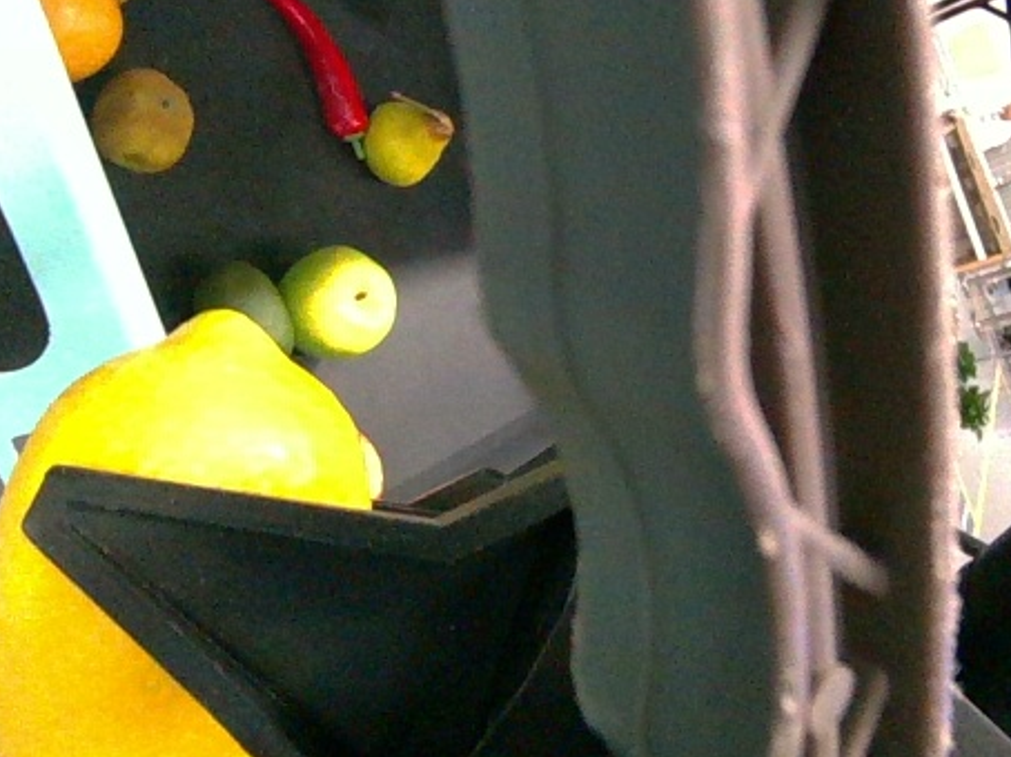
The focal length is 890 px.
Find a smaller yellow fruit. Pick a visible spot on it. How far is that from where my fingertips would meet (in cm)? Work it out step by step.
Where the fingertips would meet: at (695, 492), depth ≈ 10.2 cm
Smaller yellow fruit: at (141, 119), depth ≈ 51.8 cm
Ahead = object depth − fingertip depth = 51.8 − 10.2 = 41.6 cm
Right of the fingertips ≈ -28.9 cm
Down from the fingertips ≈ -13.1 cm
Total distance = √(ahead² + right² + down²) = √(41.6² + (-28.9)² + (-13.1)²) = 52.3 cm
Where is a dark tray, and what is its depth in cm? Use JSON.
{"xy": [250, 201], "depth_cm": 62.2}
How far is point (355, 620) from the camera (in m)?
0.114
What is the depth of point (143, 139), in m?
0.520
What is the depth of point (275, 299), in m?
0.568
